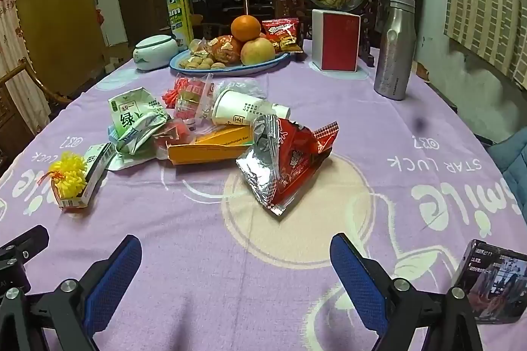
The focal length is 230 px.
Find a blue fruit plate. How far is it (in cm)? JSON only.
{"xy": [232, 70], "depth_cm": 45.4}
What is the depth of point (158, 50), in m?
0.566
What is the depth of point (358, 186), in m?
0.226
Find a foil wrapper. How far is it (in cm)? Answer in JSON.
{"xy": [282, 163], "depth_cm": 19.8}
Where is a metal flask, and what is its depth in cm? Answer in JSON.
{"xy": [394, 50], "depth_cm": 31.8}
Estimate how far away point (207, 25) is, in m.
1.886
